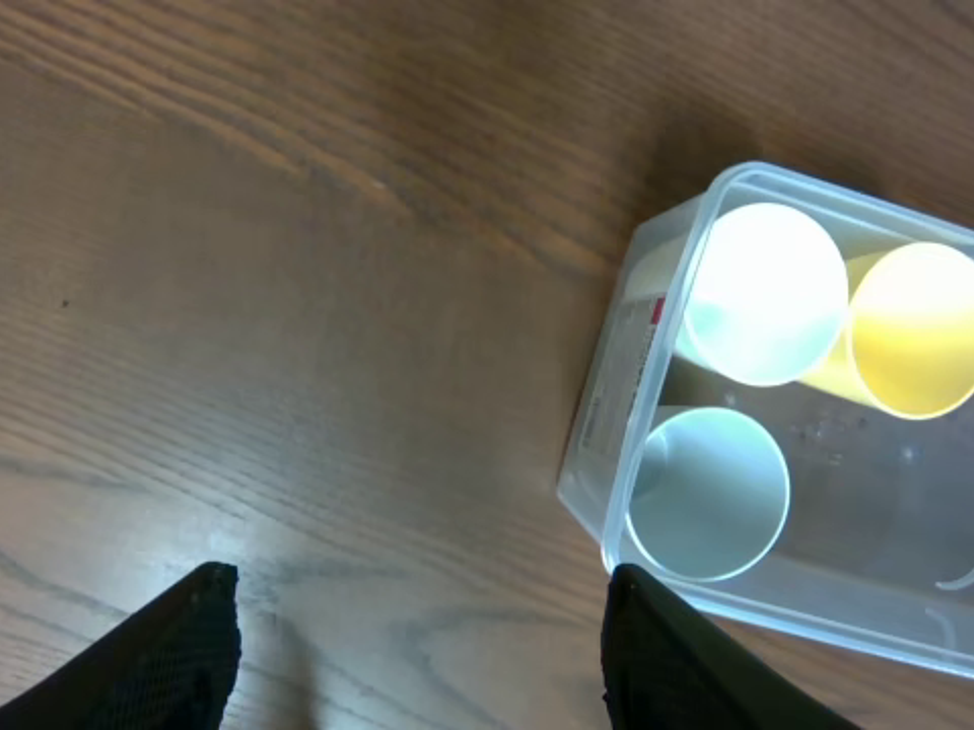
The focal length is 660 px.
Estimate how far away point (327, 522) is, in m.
0.356
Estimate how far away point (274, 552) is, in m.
0.354
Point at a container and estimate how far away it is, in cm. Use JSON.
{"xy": [903, 574], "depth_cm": 39.8}
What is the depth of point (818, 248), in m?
0.278
